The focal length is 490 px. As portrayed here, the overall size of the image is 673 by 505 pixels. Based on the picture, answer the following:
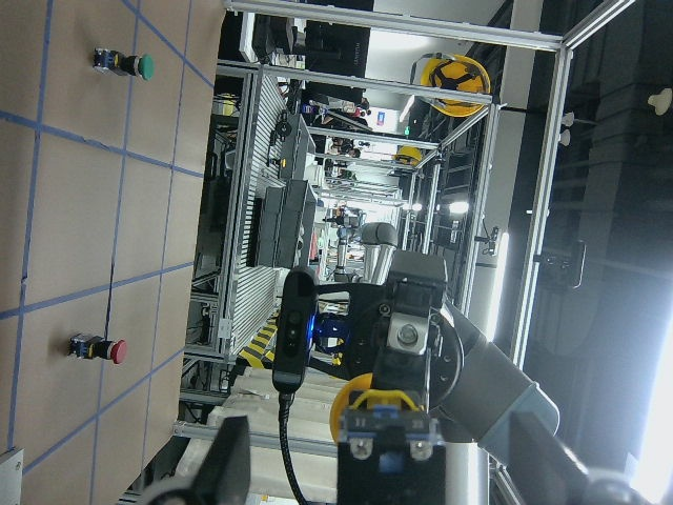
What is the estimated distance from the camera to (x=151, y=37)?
894mm

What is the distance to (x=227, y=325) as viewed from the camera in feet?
5.532

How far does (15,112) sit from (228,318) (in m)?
1.180

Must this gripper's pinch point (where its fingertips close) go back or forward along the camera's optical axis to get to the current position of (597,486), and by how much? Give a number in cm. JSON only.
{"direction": "back", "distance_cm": 5.0}

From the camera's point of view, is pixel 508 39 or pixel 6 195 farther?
pixel 508 39

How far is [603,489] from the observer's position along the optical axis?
0.110 m

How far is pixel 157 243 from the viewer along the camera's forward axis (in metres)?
1.070

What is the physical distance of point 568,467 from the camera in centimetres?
12.3

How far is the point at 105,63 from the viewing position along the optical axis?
736mm

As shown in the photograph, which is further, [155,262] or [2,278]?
[155,262]

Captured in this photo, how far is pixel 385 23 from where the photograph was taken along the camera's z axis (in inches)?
48.77

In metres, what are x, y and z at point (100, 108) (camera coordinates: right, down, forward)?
(-0.377, -0.224, 0.761)

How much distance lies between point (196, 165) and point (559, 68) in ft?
3.093

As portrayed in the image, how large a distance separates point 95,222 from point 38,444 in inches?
13.67

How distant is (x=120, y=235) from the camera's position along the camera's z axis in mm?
891

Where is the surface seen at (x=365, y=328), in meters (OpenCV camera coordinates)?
(0.016, 0.050, 0.312)

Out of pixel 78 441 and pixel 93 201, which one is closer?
pixel 93 201

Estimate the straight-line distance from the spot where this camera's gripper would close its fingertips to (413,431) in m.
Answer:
0.070

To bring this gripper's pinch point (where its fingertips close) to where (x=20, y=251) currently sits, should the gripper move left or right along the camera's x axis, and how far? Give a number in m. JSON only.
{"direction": "left", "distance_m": 0.423}

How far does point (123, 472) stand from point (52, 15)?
36.00 inches

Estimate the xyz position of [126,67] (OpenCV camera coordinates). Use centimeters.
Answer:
(-34.0, -29.2, 77.1)

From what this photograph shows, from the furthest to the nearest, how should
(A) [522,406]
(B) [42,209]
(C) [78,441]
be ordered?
(C) [78,441], (B) [42,209], (A) [522,406]

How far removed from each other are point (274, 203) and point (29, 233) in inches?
53.21

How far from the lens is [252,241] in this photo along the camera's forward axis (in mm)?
1862

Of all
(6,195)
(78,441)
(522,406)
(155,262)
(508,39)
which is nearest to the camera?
(522,406)

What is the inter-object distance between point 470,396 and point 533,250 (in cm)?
93.9

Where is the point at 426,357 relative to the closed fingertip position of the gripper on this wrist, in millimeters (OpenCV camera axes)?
(29, -8, 71)
